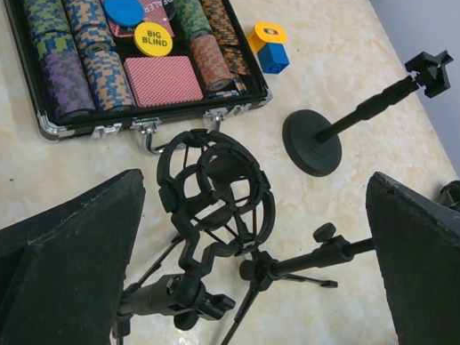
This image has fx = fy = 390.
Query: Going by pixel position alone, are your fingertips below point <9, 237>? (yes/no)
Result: No.
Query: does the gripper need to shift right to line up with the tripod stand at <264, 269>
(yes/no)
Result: Yes.
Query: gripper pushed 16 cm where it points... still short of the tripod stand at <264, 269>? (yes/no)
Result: No.
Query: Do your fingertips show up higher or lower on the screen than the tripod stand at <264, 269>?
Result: Higher.
